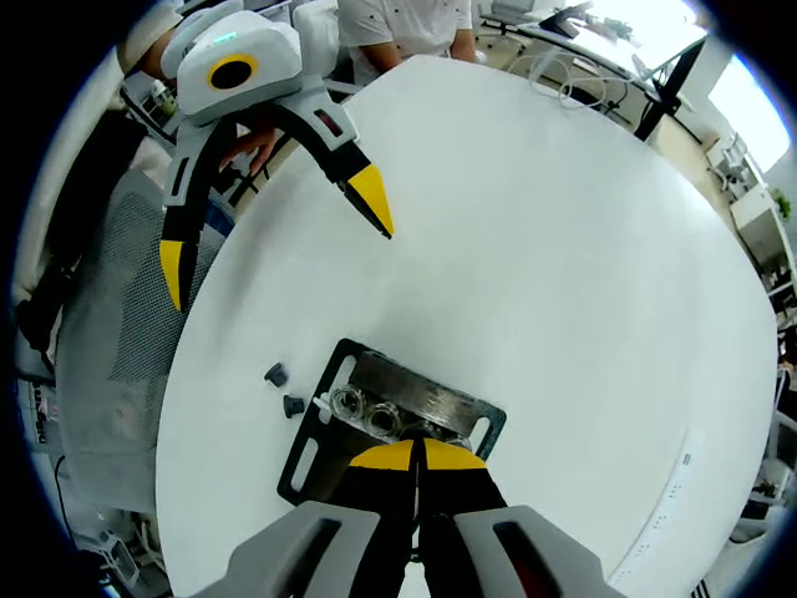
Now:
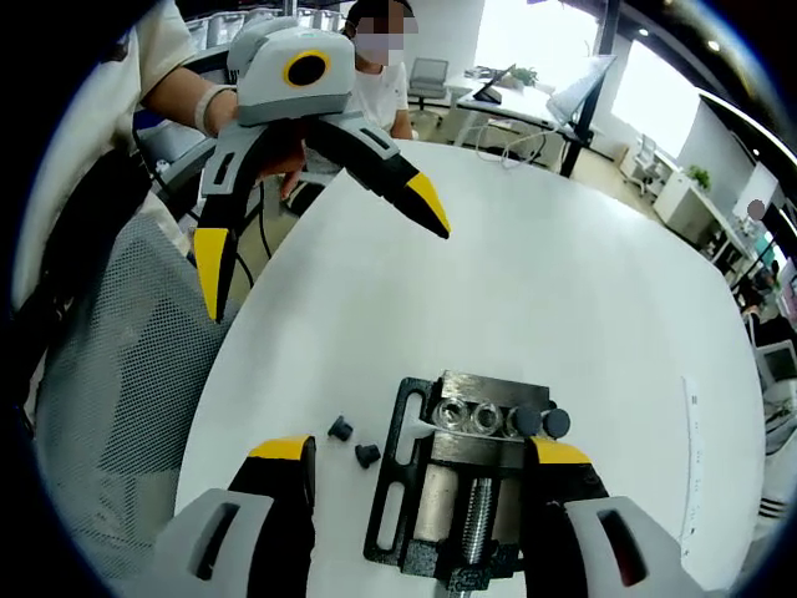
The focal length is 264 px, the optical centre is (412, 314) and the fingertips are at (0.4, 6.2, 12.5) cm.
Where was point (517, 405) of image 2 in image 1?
[430, 416]
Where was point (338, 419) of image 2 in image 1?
[274, 366]
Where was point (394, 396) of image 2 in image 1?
[329, 356]
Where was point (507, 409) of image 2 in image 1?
[416, 417]
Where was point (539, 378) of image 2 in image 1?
[502, 389]
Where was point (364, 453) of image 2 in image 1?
[288, 405]
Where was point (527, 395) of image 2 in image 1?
[452, 409]
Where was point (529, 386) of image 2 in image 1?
[459, 401]
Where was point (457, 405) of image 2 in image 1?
[356, 400]
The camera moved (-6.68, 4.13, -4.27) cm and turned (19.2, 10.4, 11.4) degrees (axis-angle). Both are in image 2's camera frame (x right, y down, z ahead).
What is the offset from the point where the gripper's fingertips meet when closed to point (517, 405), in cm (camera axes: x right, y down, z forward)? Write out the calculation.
Same point in image 1: (430, 416)
Lens distortion: small
Corrected for the turn = (430, 416) rotated by (-19.2, -10.4, -11.4) degrees = (415, 535)
Disparity in y = 535 - 405 = 130 px
Pixels from centre = 535 - 314 = 221 px
Depth = (focal length * move down - pixels from centre * move ahead) / disparity = (264 * 4.13 - 221 * (-4.27)) / 130 = (1090.32 - (-943.67)) / 130 = 2033.99 / 130 = 15.6 cm
Right of the camera: about 6.9 cm
Down from the camera: about 5.9 cm
Offset = (right, down, depth) - fingertips = (6.9, 5.9, 15.6) - (0.4, 6.2, 12.5) = (6.5, -0.3, 3.1) cm
Would the fingertips close on that exact spot? no
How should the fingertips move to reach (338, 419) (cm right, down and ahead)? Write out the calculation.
Same point in image 1: (274, 366)
Lens distortion: too large to triangulate
Depth by eye: about 17.8 cm
Right of the camera: about -5.4 cm
Down from the camera: about 7.7 cm
Offset = (right, down, depth) - fingertips = (-5.4, 7.7, 17.8) - (0.4, 6.2, 12.5) = (-5.8, 1.5, 5.3) cm
Would the fingertips close on that exact spot? no
